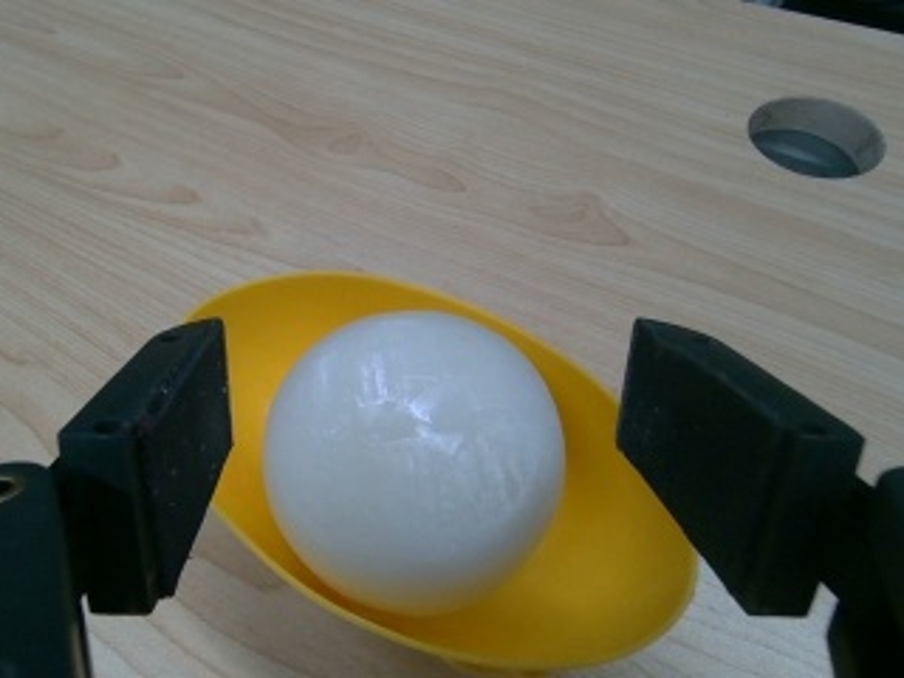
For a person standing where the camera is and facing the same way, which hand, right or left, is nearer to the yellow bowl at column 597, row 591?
Right.
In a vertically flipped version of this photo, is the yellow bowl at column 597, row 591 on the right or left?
Right.
